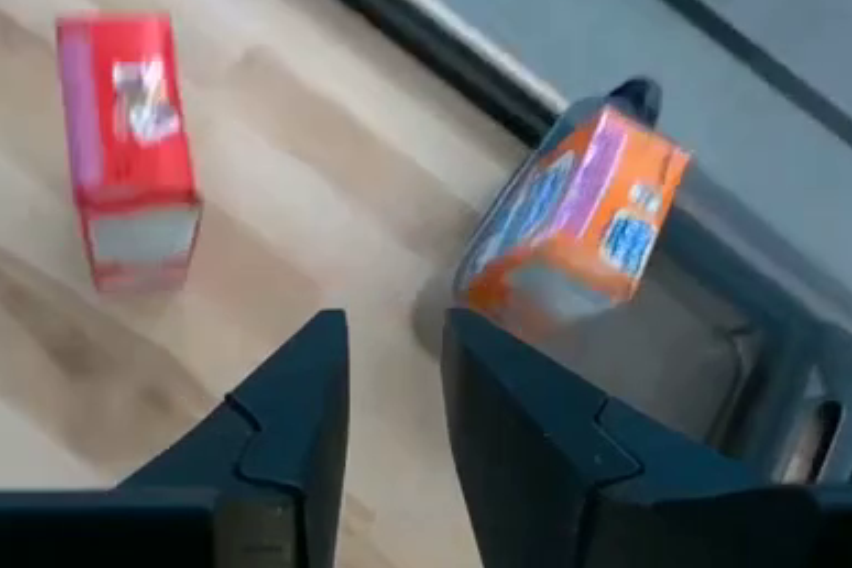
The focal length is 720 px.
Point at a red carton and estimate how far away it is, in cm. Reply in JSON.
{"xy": [128, 144], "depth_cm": 23.4}
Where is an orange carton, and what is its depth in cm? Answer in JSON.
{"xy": [562, 243], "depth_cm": 25.9}
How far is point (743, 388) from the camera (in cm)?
40.5
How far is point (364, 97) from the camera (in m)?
0.41
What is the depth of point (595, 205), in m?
0.26
